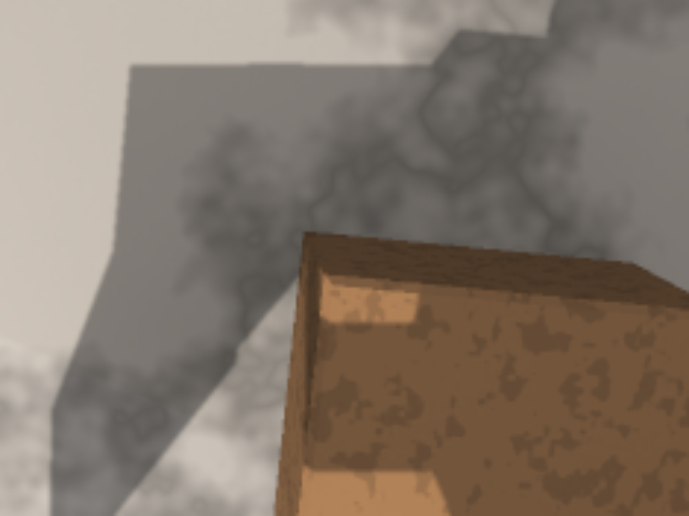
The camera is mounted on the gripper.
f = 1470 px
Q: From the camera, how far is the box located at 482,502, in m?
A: 0.135 meters
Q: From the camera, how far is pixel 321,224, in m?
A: 0.162 meters
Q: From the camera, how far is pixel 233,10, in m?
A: 0.158 meters
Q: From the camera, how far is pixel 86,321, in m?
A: 0.161 meters
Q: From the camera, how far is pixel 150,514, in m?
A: 0.165 meters
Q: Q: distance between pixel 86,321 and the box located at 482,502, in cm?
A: 5.1 centimeters
